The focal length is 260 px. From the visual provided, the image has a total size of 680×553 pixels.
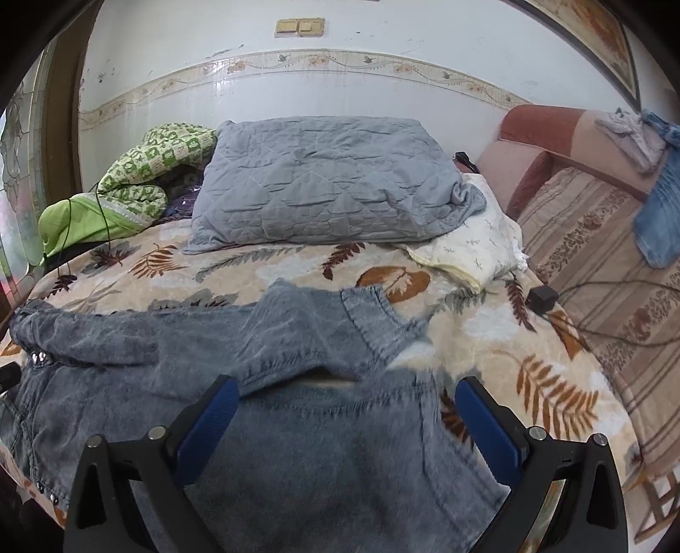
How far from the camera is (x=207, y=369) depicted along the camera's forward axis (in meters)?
0.21

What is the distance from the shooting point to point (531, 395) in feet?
0.80

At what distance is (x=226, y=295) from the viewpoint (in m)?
0.38

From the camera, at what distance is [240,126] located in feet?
1.78

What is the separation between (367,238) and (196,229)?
37.8 cm

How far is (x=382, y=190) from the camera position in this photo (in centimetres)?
47.4

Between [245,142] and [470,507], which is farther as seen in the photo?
[245,142]

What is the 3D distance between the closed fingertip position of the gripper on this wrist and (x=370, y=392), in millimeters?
82

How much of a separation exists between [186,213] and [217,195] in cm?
22.7

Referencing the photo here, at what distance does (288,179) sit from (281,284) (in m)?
0.27

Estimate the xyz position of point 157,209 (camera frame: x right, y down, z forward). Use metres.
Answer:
(-0.503, -0.241, 0.537)

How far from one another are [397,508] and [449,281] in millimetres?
397

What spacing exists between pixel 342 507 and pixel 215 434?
0.450 feet

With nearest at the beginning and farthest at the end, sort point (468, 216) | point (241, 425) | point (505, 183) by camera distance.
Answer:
point (241, 425)
point (468, 216)
point (505, 183)

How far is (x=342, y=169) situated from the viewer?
498mm

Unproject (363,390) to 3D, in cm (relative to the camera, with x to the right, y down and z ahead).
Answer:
(1.6, 7.7, 21.1)

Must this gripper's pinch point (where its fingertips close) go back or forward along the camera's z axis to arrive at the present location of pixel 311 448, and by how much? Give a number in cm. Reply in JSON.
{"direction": "forward", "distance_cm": 6.1}

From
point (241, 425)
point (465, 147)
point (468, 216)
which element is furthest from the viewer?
point (465, 147)

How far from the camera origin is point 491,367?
0.28 m

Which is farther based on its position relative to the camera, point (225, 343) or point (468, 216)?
point (468, 216)

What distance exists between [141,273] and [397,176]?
560mm

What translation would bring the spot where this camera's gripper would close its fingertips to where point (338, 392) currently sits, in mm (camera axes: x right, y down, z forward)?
(-7, 51, 106)

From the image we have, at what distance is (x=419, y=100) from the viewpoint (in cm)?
73.1

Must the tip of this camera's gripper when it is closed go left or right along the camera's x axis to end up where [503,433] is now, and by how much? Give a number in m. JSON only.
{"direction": "right", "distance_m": 0.051}

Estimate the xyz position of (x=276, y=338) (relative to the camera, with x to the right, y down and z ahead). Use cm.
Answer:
(-6.2, 3.5, 23.2)

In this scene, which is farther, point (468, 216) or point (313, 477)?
point (468, 216)

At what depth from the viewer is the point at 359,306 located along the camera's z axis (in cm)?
37.4
